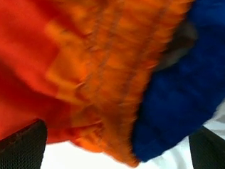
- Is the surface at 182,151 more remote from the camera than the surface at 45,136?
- Yes
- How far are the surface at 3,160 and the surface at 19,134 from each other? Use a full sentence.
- The surface at 19,134 lies at a distance from the surface at 3,160 of about 0.9 inches.
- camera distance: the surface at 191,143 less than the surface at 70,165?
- Yes
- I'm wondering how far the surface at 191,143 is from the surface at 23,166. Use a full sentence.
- As the crow flies, the surface at 23,166 to the surface at 191,143 is 3.2 inches.
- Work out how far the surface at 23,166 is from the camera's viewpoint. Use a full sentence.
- The surface at 23,166 lies at roughly 4.7 inches from the camera.
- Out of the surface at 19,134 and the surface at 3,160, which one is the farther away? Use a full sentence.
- In this photo, of the surface at 19,134 and the surface at 3,160, the more distant one is the surface at 19,134.
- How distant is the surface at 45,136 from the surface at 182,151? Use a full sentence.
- The vector from the surface at 182,151 to the surface at 45,136 has a length of 4.0 inches.
